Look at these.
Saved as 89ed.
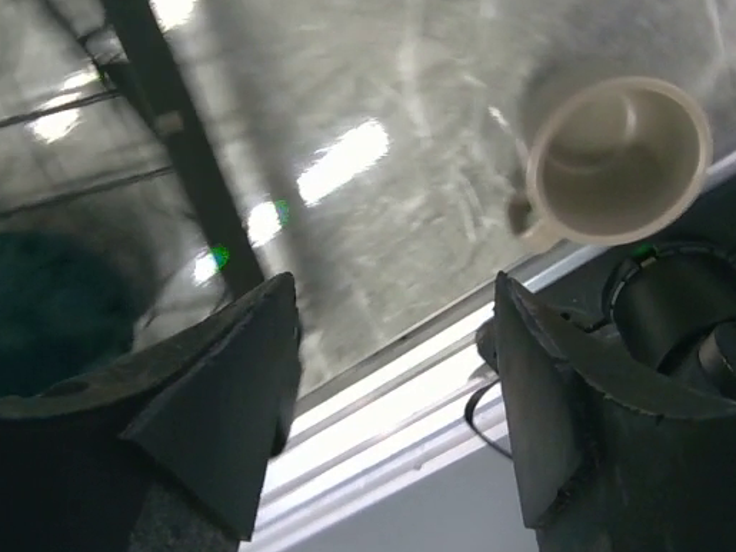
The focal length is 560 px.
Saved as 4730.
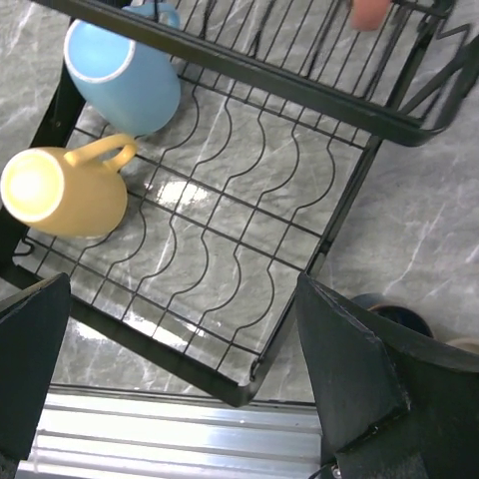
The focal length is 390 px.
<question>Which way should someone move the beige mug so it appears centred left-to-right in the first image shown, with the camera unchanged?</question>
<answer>Left</answer>
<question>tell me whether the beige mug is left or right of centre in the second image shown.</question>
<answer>Left</answer>
